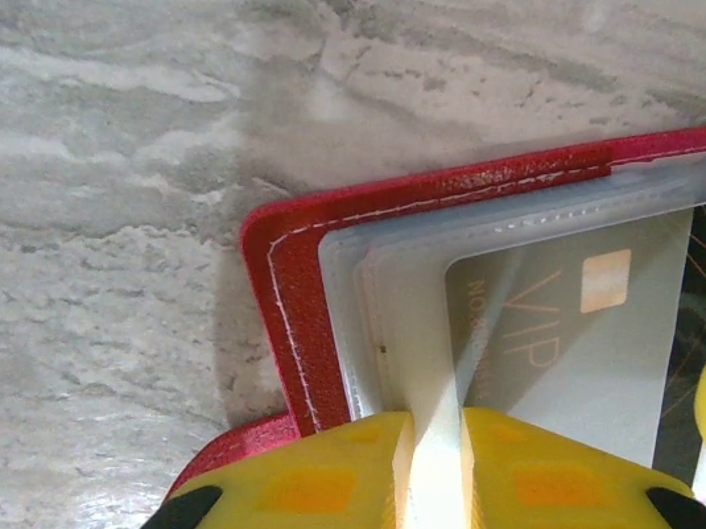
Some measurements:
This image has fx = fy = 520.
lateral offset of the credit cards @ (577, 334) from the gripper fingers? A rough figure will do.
Right: 1 in
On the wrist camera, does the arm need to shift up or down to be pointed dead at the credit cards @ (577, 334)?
Up
